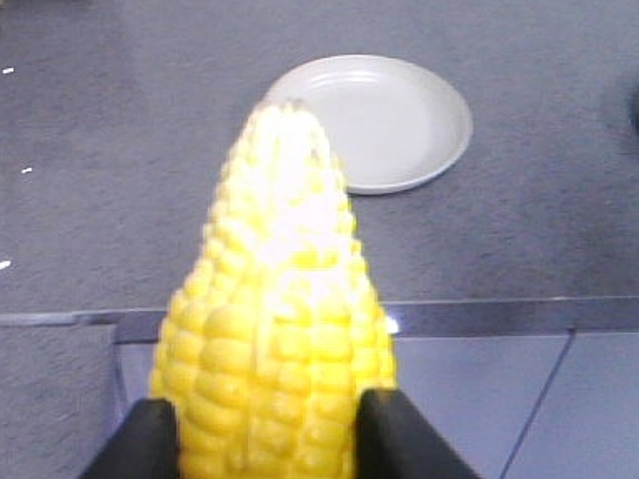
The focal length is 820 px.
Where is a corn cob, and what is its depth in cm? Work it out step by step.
Position in the image: (275, 340)
Edge pixels: (152, 390), (360, 390)
Apparent size = 360 - 152 = 208 px
Physical size: about 3.0 cm
Distance = focal length * physical size / apparent size = 820 * 3.0 / 208 = 11.8 cm
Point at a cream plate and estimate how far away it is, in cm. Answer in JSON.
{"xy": [396, 123], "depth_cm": 81.2}
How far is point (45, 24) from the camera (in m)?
0.925
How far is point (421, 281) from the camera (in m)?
0.687
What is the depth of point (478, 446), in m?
0.860
